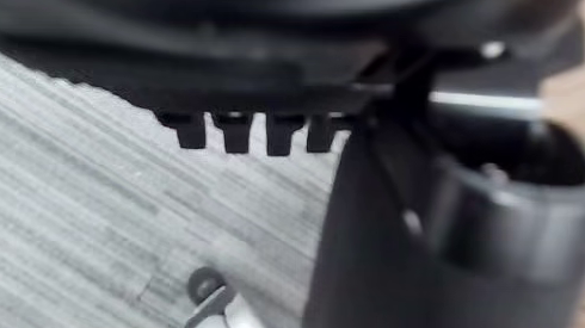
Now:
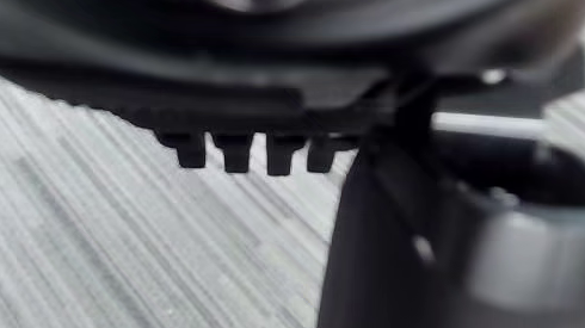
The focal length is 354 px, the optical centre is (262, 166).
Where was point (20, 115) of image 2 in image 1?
out of view
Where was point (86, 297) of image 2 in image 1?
[54, 179]
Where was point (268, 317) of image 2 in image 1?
[225, 157]
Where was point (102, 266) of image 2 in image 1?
[58, 150]
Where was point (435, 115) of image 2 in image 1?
moved
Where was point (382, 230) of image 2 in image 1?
on the gripper
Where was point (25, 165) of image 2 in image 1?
out of view
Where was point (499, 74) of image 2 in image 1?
moved
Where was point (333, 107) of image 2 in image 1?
on the gripper
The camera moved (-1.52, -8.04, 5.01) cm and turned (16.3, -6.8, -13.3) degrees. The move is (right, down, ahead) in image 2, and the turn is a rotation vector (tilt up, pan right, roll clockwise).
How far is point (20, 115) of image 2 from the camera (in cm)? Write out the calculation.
Match in image 1: out of view, so can't triangulate
Depth ≈ 66.1 cm
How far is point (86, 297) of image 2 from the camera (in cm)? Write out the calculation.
Match in image 1: (54, 179)
Lens distortion: small
With the camera's turn undone = (54, 179) rotated by (-16.3, 6.8, 13.3) degrees = (92, 235)
Shift in y = 235 − 297 = -62 px
Pixels from centre = 235 − 166 = 69 px
Depth = (focal length × move down − pixels from centre × move ahead) / shift = (354 × (-8.04) − 69 × 5.01) / (-62) = (-2846.16 − 345.69) / (-62) = -3191.85 / (-62) = 51.5 cm
